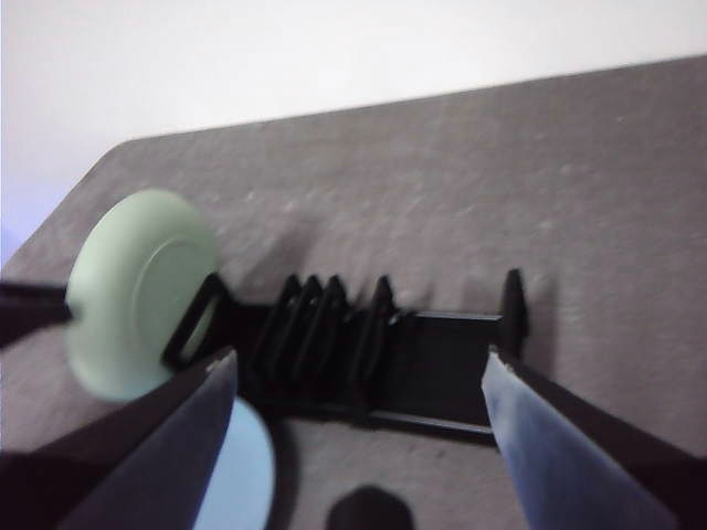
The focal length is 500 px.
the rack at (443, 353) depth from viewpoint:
17.3 inches.
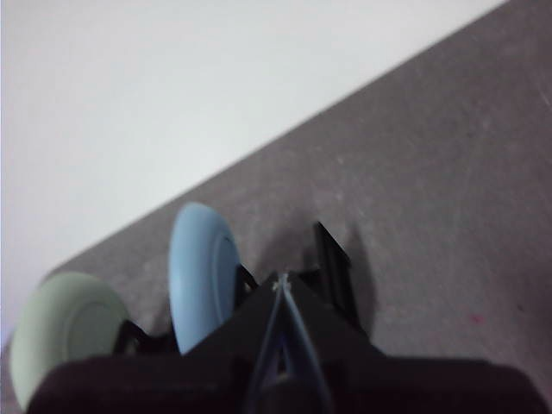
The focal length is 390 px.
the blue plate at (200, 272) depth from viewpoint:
13.4 inches.
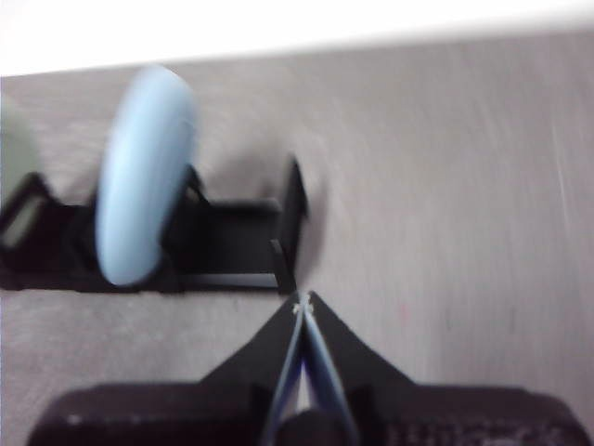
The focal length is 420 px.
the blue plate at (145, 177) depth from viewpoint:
12.1 inches.
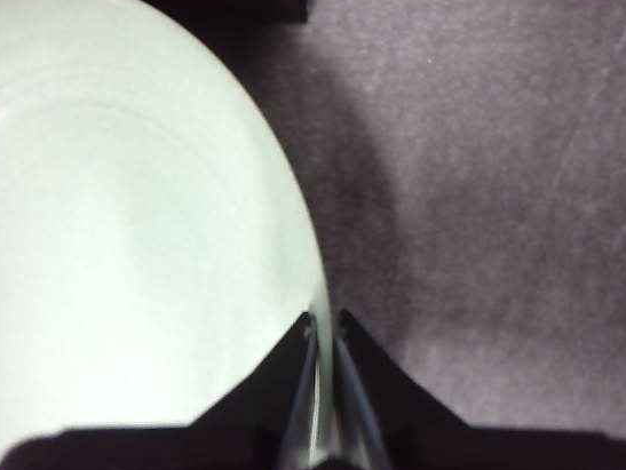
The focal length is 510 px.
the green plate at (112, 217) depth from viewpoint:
6.5 inches.
